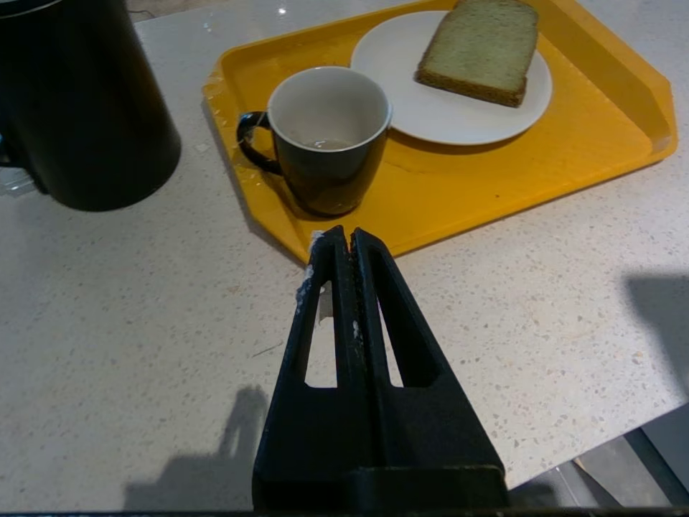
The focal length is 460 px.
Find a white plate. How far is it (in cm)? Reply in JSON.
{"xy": [439, 115], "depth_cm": 46.4}
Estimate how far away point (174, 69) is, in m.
0.516
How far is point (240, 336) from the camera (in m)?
0.352
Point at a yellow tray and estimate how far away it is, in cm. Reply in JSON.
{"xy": [446, 187], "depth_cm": 43.0}
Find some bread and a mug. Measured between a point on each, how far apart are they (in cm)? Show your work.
Bread: at (474, 63), depth ≈ 47.4 cm
Mug: at (328, 113), depth ≈ 38.9 cm
Offset in the image plane ≈ 17.5 cm
Depth offset = 47.4 − 38.9 = 8.5 cm
Distance = √(offset in the image plane² + depth offset²) = √(17.5² + 8.5²) = 19.5 cm
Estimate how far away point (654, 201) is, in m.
0.423
